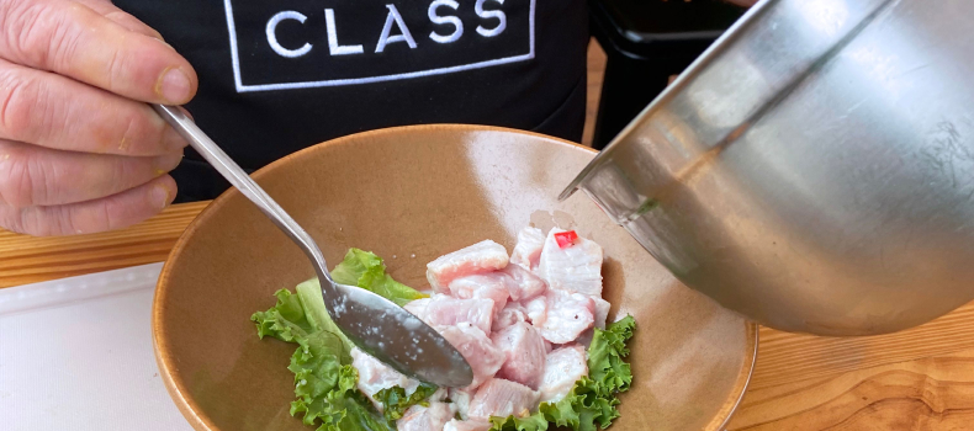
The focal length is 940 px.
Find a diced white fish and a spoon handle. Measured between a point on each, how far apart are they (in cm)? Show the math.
Diced white fish: pixel (466, 264), depth ≈ 35.6 cm
Spoon handle: pixel (245, 186), depth ≈ 32.4 cm
Difference in the image plane ≈ 8.0 cm
Depth difference = 35.6 − 32.4 = 3.2 cm
Total distance = √(difference in the image plane² + depth difference²) = √(8.0² + 3.2²) = 8.6 cm
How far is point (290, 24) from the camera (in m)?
0.409
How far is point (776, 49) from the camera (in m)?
0.216
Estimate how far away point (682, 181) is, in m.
0.241
